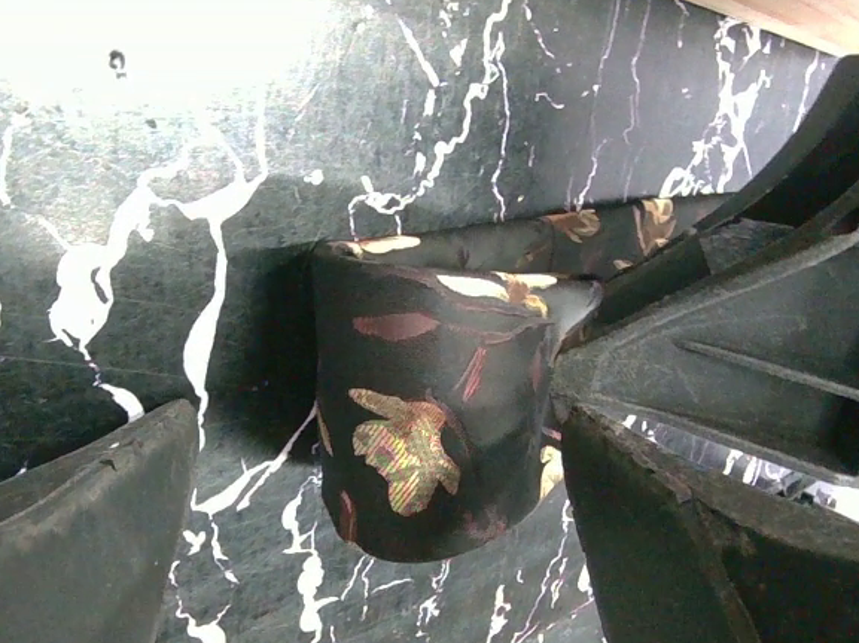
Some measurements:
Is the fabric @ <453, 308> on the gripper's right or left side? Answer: It's right for the fabric @ <453, 308>.
